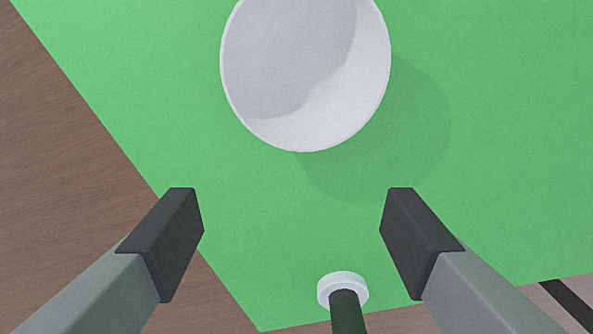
How far must I translate sideways so my jaws align with the bowl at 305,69 (centimetres)?
Answer: 1.4 to the right
How far must I translate sideways so my jaws align with the point at 376,186 (centimetres)?
Answer: 11.5 to the right
How far must I translate sideways so my jaws align with the point at 360,262 (centimetres)?
Answer: 11.3 to the right
